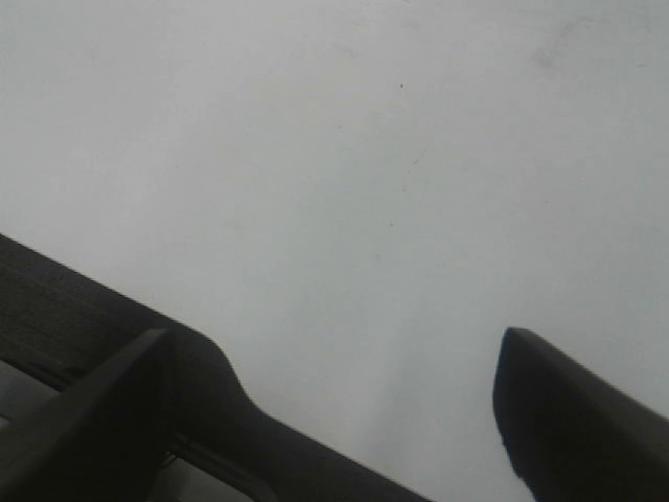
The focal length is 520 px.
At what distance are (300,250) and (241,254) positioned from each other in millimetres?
38

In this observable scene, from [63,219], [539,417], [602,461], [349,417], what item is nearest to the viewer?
[602,461]

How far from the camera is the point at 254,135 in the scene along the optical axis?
0.365 metres

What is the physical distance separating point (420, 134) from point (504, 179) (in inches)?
2.52

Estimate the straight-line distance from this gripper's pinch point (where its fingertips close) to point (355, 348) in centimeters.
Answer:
20.6

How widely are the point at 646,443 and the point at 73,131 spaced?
387mm

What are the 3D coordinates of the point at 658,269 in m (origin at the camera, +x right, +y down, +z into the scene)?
(0.204, 0.024, 0.332)

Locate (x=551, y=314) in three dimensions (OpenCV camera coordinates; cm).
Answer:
(13.4, 5.2, 32.5)

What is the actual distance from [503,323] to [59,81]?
35.1 cm

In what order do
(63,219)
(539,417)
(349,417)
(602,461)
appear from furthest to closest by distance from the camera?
(63,219), (349,417), (539,417), (602,461)

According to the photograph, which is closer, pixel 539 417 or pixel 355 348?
pixel 539 417

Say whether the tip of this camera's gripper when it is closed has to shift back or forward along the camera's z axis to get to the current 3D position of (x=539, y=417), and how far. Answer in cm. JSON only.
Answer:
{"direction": "back", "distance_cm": 2.1}

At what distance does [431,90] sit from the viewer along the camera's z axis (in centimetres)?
37.1

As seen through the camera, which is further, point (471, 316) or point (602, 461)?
point (471, 316)

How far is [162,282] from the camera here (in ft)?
1.109

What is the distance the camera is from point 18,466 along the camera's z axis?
0.066 m

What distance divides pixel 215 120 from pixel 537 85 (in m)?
0.228

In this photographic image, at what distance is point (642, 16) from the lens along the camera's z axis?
38.5 cm

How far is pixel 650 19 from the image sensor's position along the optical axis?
1.261 ft

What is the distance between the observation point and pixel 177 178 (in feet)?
1.173

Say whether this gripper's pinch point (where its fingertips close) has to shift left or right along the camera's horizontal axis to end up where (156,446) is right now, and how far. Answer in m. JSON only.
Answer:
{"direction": "left", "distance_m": 0.037}

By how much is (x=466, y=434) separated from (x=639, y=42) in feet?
0.985

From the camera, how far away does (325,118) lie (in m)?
0.367

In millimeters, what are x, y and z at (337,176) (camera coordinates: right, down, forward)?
(2, -37, 355)

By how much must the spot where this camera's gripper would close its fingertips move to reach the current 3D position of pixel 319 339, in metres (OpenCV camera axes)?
(-0.010, 0.036, 0.204)

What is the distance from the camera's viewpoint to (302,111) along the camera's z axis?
370 millimetres
